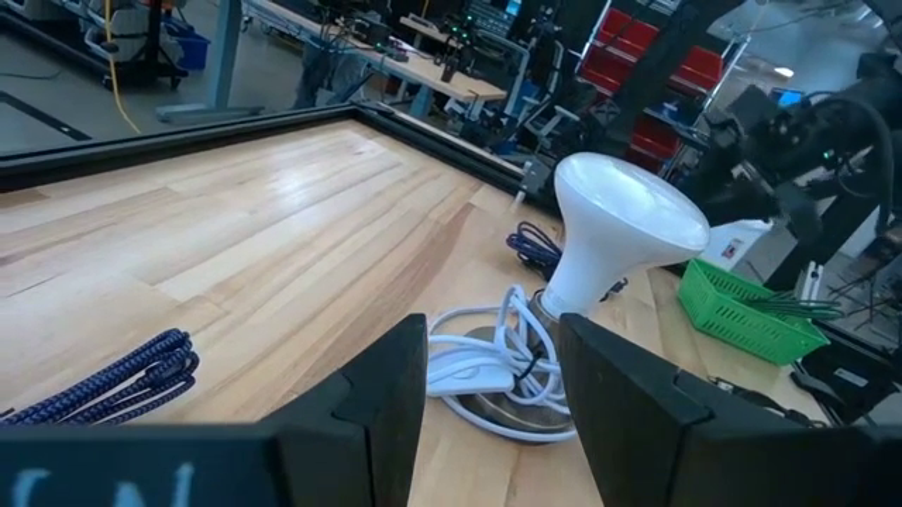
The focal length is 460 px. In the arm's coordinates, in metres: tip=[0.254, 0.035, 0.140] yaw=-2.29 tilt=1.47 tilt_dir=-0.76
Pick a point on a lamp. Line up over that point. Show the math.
Lamp: at (619, 231)
Going straight down, the gripper lands: below the picture
Error right in the picture ≈ 0.079 m
Error up in the picture ≈ 0.127 m
Picture right, in the arm's axes = (cos(yaw), sin(yaw)) = (cos(-2.29), sin(-2.29)) = (-0.659, -0.752)
Picture up, in the arm's axes = (-sin(yaw), cos(yaw)) = (0.752, -0.659)
Move = error right · picture right + error up · picture up = 0.079 · (-0.659, -0.752) + 0.127 · (0.752, -0.659) = (0.043, -0.143) m
Goal = tip + move = (0.254, 0.035) + (0.043, -0.143) = (0.297, -0.108) m
Length of the move = √(0.043² + (-0.143)²) = 0.149 m
Lined up before moving (within 0.02 m)? 0.149 ≥ 0.02, so no
